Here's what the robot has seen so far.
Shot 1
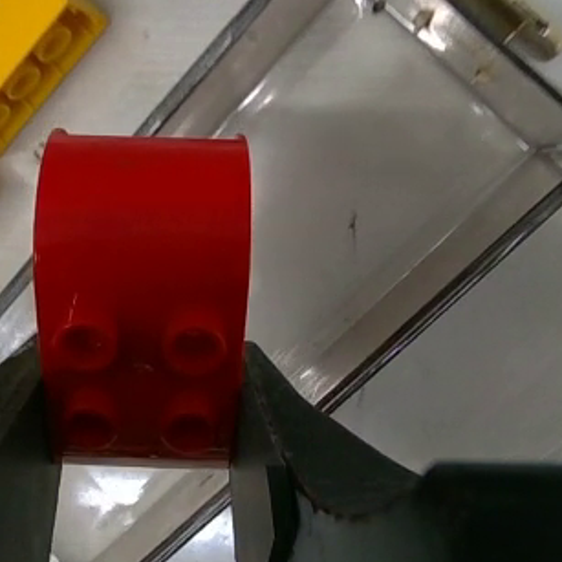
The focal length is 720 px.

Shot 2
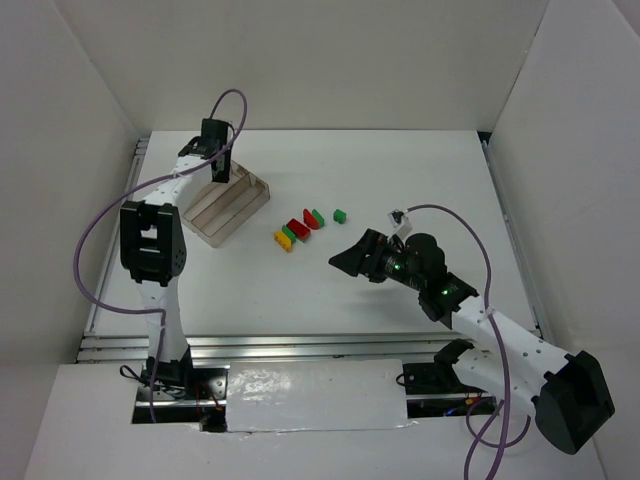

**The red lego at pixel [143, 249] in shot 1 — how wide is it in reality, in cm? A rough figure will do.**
3 centimetres

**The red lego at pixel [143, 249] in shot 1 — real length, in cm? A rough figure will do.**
6 centimetres

